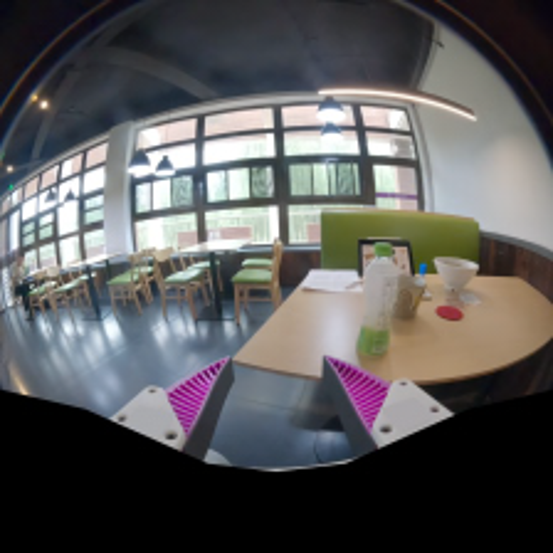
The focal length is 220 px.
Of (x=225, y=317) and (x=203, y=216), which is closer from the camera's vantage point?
(x=225, y=317)

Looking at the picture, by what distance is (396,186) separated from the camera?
275.1cm

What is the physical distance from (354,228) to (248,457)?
57.56 inches

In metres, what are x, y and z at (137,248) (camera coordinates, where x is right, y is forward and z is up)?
(-2.362, 3.077, 0.466)

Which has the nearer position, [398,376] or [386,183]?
[398,376]

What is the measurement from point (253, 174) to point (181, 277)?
188.2 centimetres

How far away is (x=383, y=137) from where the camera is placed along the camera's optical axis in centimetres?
257.2

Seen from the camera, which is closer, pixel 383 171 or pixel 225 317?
pixel 225 317

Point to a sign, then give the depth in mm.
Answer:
[403,255], 791 mm

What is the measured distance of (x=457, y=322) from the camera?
1.209ft

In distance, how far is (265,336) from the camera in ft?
1.395

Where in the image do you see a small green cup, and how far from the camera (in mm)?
[376, 341], 324 mm

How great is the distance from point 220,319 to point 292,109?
3.256 metres

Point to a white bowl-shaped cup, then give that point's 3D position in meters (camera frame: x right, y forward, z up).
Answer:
[455, 275], at (0.581, 0.520, 0.001)

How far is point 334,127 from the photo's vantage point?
2110mm

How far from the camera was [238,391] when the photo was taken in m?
1.224

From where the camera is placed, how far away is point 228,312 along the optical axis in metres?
2.417

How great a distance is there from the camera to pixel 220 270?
3.002 meters

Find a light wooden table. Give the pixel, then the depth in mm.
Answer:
(322, 334), 420 mm

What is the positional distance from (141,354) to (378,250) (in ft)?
6.382

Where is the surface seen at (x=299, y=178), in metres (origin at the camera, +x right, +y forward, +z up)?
(0.339, 2.951, 1.422)
